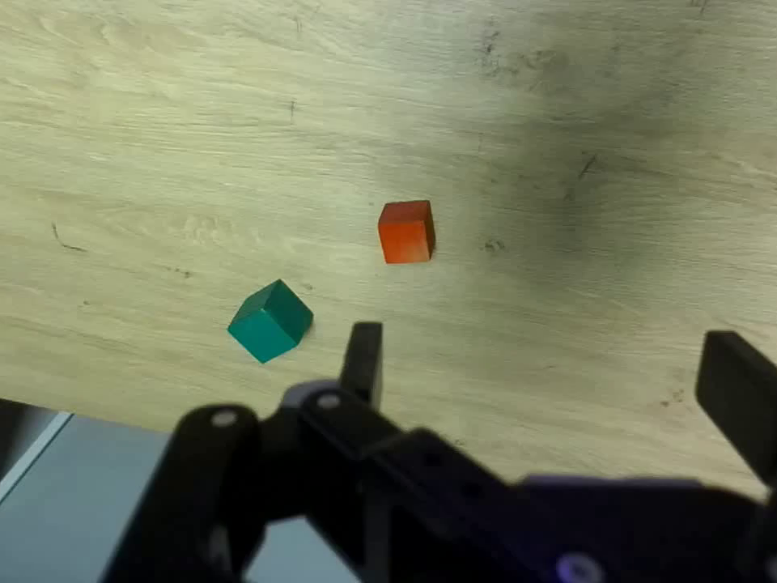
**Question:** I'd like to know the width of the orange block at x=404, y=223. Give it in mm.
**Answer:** 46 mm or so.

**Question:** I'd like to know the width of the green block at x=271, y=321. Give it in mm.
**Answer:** 70 mm or so.

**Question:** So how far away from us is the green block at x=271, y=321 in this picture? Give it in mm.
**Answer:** That's 559 mm.

